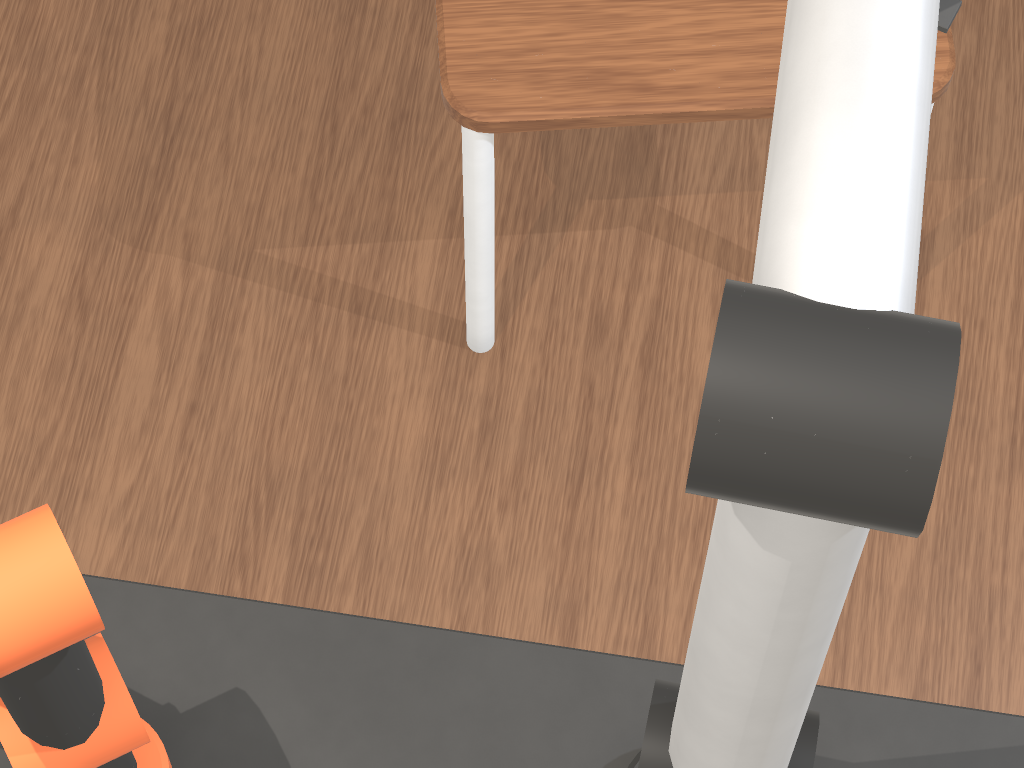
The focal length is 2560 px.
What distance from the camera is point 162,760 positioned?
1611 millimetres

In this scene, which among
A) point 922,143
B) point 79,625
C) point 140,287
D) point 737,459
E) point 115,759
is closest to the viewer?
point 737,459

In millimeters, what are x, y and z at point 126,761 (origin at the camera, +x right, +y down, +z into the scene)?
(-236, 231, 1561)

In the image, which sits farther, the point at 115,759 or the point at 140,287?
the point at 140,287

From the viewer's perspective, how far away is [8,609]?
1.270 metres

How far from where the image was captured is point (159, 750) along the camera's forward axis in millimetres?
1613

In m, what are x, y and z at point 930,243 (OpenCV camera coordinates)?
(0.429, -0.144, 2.618)

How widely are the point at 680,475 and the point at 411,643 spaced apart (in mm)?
861

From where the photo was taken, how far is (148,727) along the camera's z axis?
1.622 meters

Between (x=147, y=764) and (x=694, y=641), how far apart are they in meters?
0.457

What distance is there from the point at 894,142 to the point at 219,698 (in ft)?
2.385

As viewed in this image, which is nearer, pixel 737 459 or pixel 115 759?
pixel 737 459

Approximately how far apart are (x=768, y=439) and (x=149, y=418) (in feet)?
5.147

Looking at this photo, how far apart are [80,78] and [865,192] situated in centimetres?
173.4

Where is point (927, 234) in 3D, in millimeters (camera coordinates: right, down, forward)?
(426, -153, 2623)

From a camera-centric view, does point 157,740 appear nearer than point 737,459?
No

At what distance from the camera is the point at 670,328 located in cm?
257.5

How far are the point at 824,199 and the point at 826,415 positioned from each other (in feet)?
0.365

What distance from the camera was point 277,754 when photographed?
64.89 inches

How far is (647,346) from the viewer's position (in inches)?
101.05

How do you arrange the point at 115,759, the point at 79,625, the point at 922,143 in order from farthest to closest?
1. the point at 115,759
2. the point at 79,625
3. the point at 922,143

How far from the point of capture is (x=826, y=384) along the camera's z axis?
102.5 cm

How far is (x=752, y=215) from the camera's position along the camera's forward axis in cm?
263.1
